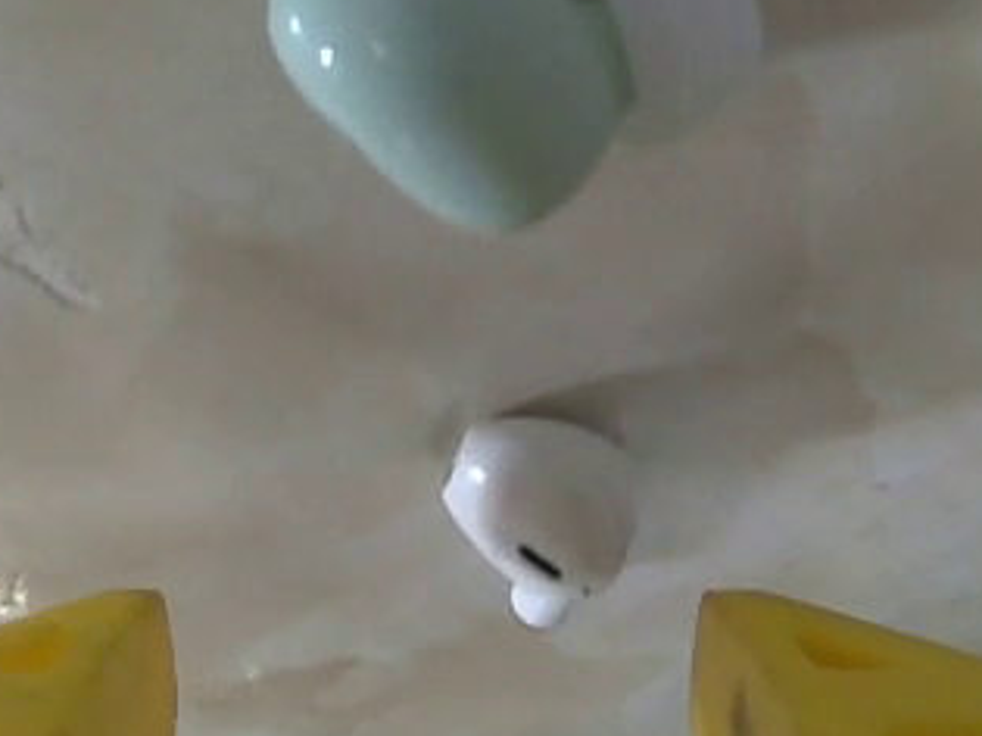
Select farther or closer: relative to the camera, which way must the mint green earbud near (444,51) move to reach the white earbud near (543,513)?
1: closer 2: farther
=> 2
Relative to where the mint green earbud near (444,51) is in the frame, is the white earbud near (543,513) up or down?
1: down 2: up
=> 1
